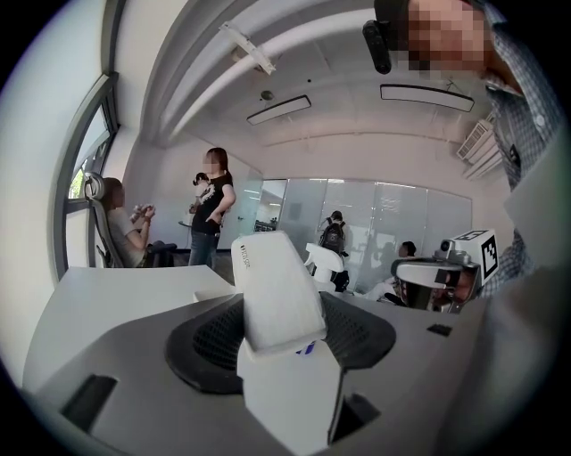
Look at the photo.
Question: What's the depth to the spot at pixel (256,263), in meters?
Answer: 0.099

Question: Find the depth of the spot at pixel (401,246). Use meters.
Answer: 1.473

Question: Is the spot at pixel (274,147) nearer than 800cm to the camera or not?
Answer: yes

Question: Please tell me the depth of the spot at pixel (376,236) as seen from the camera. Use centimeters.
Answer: 233.0

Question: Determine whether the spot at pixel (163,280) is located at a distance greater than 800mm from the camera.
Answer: no

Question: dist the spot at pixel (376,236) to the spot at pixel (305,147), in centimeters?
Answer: 274.9

